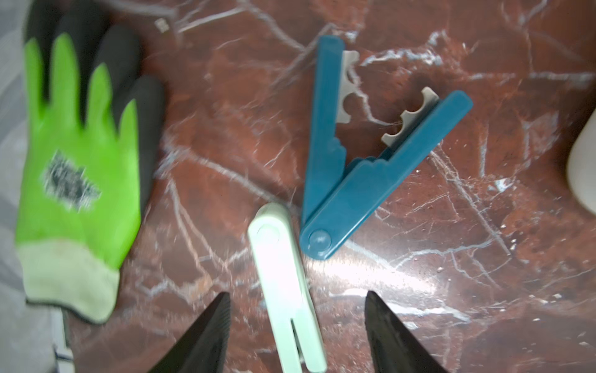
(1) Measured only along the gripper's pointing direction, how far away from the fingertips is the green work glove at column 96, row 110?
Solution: 90 millimeters
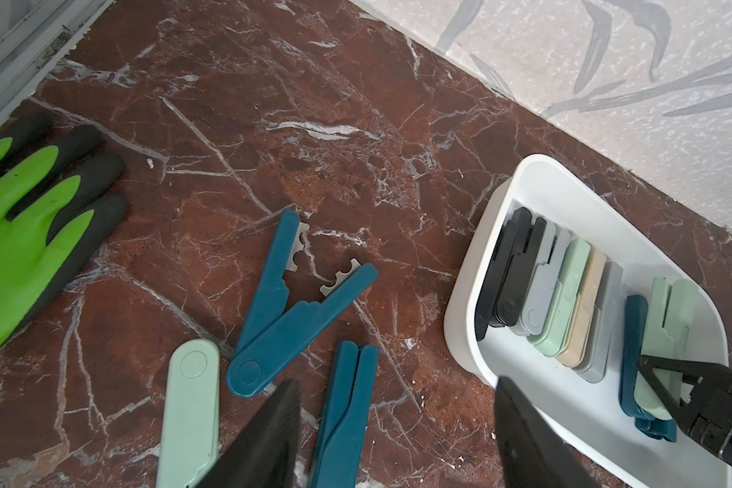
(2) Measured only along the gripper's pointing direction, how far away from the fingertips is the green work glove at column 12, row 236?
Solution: 127 millimeters
